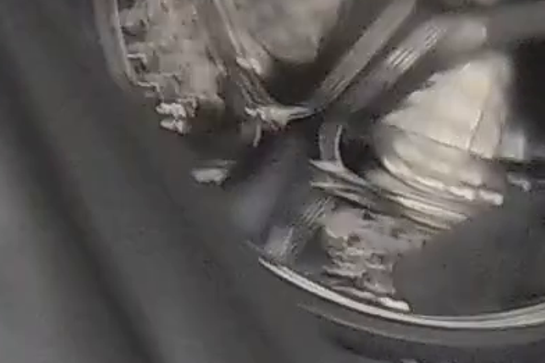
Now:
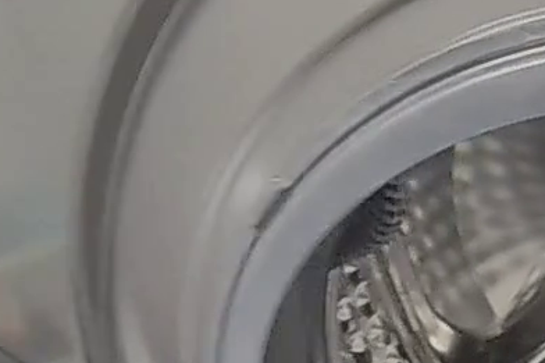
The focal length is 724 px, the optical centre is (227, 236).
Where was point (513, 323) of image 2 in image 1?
[324, 46]
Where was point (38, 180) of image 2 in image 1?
out of view
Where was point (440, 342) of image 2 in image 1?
[258, 65]
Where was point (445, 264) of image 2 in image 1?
out of view
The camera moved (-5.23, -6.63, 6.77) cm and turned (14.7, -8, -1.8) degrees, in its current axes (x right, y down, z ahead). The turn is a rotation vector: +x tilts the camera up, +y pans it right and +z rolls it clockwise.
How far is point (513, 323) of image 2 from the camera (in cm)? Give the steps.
In image 1: (324, 46)
Lens distortion: too large to triangulate
Estimated depth: about 50.8 cm
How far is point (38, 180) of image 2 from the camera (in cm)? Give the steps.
In image 1: out of view, so can't triangulate
Estimated depth: about 28.6 cm
